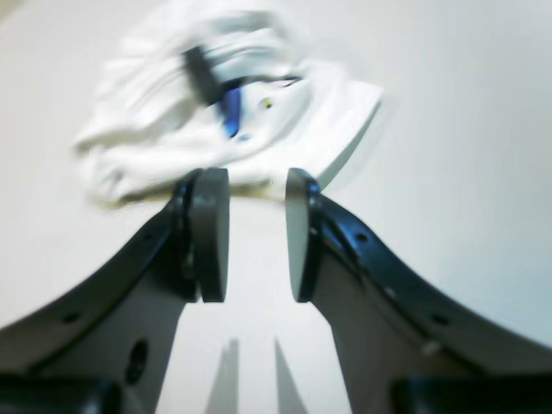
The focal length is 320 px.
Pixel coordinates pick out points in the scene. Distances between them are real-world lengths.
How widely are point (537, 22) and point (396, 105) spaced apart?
0.685 ft

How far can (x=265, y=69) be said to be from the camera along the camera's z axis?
0.894 ft

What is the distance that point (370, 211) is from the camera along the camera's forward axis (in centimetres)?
24.6

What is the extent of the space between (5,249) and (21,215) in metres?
0.029

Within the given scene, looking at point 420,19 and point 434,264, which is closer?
point 434,264

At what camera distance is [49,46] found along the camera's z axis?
1.231 feet

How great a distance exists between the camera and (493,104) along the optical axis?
0.291 meters

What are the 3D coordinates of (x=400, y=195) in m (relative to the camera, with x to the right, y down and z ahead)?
(0.099, -0.009, 0.252)

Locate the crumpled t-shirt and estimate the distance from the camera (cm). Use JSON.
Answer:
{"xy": [227, 126], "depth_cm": 25.7}

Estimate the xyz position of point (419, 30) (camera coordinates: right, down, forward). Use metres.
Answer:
(0.163, -0.200, 0.357)

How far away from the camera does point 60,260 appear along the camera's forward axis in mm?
230

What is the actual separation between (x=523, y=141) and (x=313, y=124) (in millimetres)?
179

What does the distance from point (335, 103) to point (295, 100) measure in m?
0.038

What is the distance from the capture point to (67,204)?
254mm

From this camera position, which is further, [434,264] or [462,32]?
[462,32]

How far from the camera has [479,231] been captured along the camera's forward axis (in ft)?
0.768

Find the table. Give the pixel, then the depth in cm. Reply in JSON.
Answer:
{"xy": [480, 189], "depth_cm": 25.1}

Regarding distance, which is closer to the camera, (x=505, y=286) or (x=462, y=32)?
(x=505, y=286)

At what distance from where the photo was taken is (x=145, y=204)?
0.254 meters
